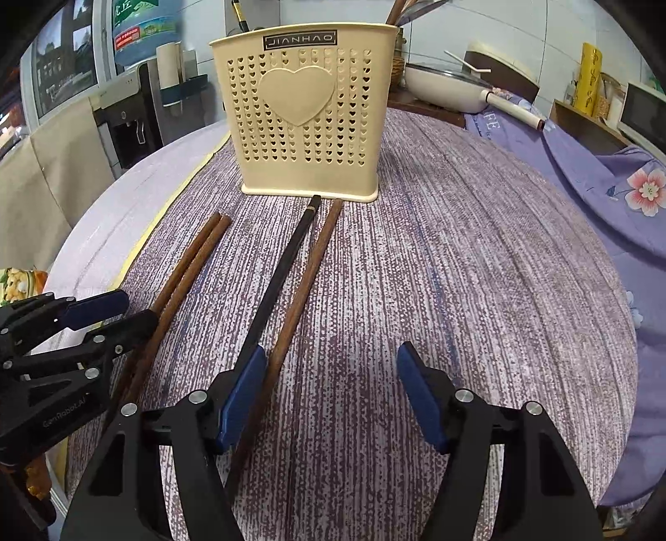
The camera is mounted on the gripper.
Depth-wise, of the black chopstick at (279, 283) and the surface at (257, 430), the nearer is the surface at (257, 430).
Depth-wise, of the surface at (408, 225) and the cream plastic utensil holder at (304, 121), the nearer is the cream plastic utensil holder at (304, 121).
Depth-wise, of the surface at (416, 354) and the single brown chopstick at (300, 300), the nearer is the surface at (416, 354).
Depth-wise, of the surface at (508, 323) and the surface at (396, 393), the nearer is the surface at (396, 393).
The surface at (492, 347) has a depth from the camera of one hundred twenty-nine millimetres.
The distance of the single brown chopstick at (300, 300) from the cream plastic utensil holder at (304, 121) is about one hundred thirty-four millimetres.
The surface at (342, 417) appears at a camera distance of one hundred nine millimetres.
